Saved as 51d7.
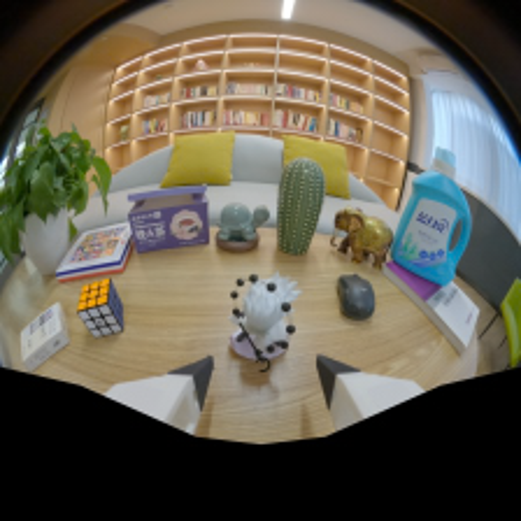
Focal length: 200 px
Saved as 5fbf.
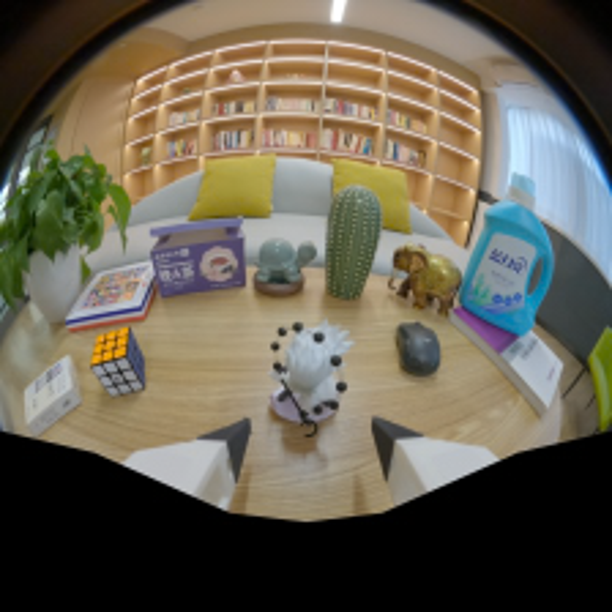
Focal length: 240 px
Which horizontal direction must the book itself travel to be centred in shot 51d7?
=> Left
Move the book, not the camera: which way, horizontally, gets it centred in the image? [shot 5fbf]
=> Left
